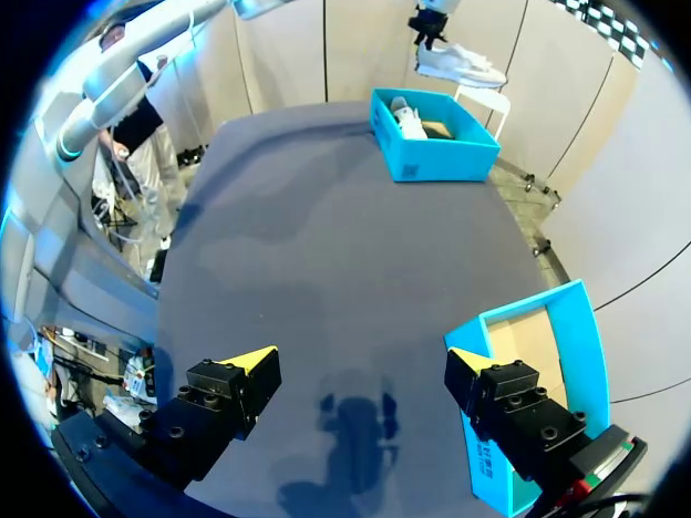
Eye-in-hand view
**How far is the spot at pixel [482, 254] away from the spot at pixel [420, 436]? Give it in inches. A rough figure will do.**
Close to 17 inches.

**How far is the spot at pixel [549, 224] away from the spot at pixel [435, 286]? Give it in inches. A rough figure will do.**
Close to 62 inches.

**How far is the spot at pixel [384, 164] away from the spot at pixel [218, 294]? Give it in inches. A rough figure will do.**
Close to 22 inches.

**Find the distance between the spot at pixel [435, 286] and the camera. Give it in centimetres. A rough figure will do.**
45 centimetres from the camera.

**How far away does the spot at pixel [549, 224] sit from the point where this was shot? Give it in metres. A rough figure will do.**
Depth: 1.22 metres.

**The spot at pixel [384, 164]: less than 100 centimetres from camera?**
yes

